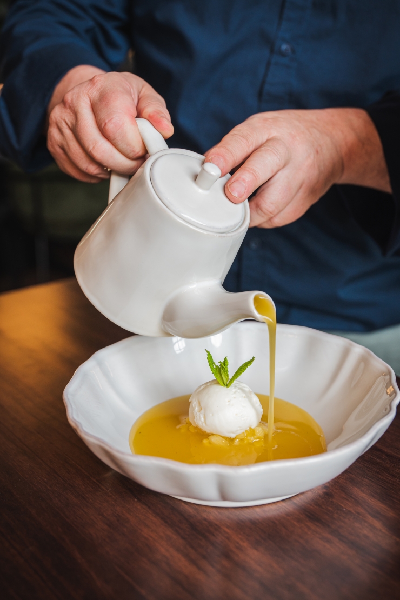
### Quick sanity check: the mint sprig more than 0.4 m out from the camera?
Yes.

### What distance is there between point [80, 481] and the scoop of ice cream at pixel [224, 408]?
I'd say 0.118 m.

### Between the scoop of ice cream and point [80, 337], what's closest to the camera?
The scoop of ice cream, I think.

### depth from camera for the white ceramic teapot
Looks like 0.523 m.

